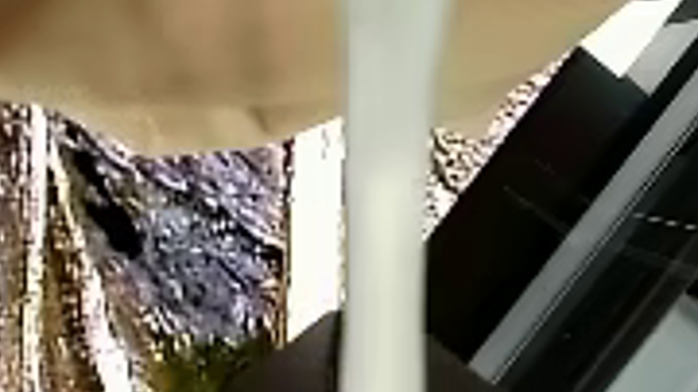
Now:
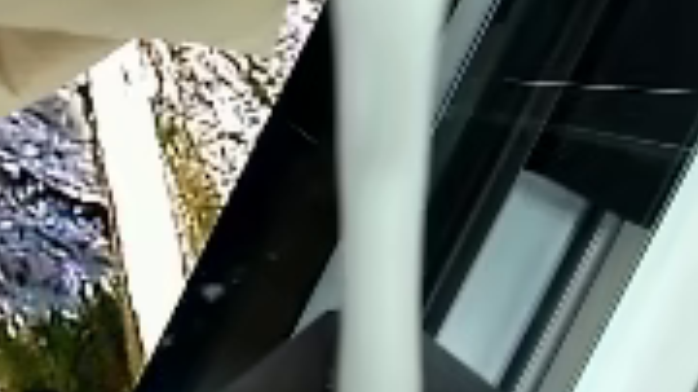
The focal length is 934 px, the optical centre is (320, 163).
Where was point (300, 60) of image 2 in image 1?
[493, 155]
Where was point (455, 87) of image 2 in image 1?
[631, 208]
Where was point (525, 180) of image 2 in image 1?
[683, 304]
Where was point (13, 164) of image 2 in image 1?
[214, 199]
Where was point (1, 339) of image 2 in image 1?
[167, 353]
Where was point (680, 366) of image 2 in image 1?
out of view
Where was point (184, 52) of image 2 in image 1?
hidden
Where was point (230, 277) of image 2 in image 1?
hidden
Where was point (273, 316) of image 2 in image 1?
hidden
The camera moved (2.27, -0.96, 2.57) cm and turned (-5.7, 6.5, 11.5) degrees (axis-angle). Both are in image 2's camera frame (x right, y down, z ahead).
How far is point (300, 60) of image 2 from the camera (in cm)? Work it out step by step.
Same point in image 1: (493, 155)
Lens distortion: small
With the camera's turn undone = (493, 155) rotated by (5.7, -6.5, -11.5) degrees = (372, 39)
Disparity in x = 372 - 300 = 72 px
Pixels from centre = 372 - 320 = 52 px
Depth = (focal length · move right - pixels from centre · move ahead) / disparity = (934 · 2.27 - 52 · 2.57) / 72 = (2120.18 - 133.64) / 72 = 1986.54 / 72 = 27.6 cm
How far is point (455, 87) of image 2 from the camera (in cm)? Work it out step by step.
Same point in image 1: (631, 208)
Lens distortion: small
With the camera's turn undone = (631, 208) rotated by (5.7, -6.5, -11.5) degrees = (512, 65)
Disparity in x = 512 - 455 = 57 px
Pixels from centre = 512 - 320 = 192 px
Depth = (focal length · move right - pixels from centre · move ahead) / disparity = (934 · 2.27 - 192 · 2.57) / 57 = (2120.18 - 493.44) / 57 = 1626.74 / 57 = 28.5 cm
